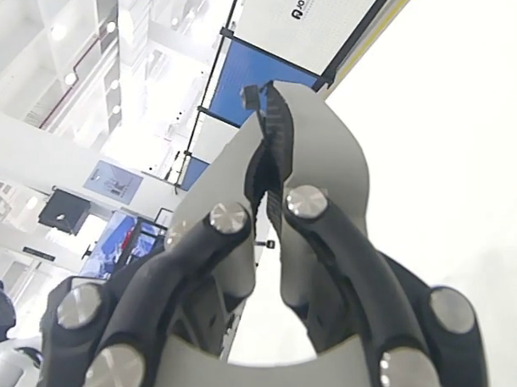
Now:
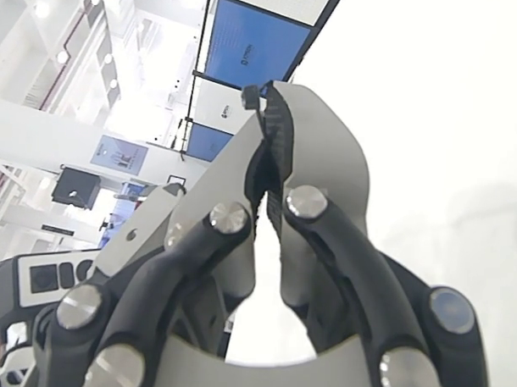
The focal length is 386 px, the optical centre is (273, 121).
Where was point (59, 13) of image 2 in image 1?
[74, 37]
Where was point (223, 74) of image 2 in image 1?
[227, 112]
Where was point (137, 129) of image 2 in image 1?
[134, 157]
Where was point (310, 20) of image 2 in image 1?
[317, 70]
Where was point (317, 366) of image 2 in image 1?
on the gripper
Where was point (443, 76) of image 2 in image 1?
[443, 158]
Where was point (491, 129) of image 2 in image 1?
[481, 212]
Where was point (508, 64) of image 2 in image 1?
[496, 159]
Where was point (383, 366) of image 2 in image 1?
on the gripper
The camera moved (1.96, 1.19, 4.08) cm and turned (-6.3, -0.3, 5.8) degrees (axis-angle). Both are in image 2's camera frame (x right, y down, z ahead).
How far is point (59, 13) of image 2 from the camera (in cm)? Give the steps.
Same point in image 1: (74, 37)
Lens distortion: small
Without the rotation = (74, 37) rotated by (6.3, 0.3, -5.8) degrees = (61, 13)
Parallax in x = 61 − 59 = 2 px, too small to triangulate
Depth by eye ≈ 704.1 cm
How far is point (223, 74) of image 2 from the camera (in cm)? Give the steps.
Same point in image 1: (227, 112)
Lens distortion: small
Without the rotation = (227, 112) rotated by (6.3, 0.3, -5.8) degrees = (226, 74)
Parallax in x = 226 − 223 = 3 px, too small to triangulate
Depth by eye ≈ 411.9 cm
